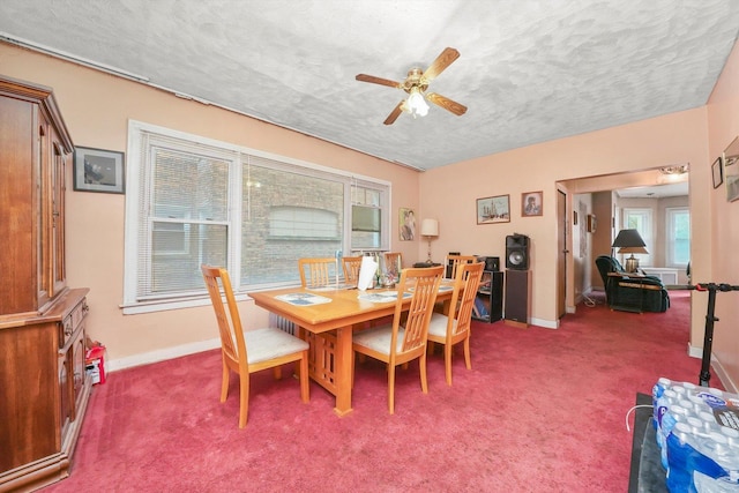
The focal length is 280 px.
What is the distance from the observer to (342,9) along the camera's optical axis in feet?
5.67

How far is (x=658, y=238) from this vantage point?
297 inches

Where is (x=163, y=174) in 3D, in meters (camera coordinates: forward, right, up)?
(2.70, -1.99, 0.69)

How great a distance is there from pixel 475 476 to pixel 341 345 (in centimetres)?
97

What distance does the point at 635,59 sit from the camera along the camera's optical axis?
2164 mm

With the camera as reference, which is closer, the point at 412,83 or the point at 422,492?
the point at 422,492

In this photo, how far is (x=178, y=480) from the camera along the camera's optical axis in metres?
1.34

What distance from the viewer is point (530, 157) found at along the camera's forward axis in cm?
406

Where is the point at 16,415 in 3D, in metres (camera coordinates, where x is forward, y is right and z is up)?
(1.26, -1.59, -0.76)

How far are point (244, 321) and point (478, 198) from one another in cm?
392

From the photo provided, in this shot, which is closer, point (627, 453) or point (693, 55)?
point (627, 453)

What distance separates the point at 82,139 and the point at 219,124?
44.2 inches

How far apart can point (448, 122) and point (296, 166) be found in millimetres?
1979

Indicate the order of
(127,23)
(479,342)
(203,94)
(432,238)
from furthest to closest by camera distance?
(432,238)
(479,342)
(203,94)
(127,23)

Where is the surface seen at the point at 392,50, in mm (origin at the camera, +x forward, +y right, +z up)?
(2088, 168, 1467)

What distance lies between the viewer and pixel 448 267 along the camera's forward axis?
451cm

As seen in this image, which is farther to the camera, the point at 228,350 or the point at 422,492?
the point at 228,350

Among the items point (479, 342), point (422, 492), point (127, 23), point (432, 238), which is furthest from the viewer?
point (432, 238)

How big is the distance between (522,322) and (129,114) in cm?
500

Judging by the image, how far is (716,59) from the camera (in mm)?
2156

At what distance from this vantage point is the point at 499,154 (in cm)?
438

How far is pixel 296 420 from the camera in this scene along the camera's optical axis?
178cm

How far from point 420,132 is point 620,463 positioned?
3.46 metres
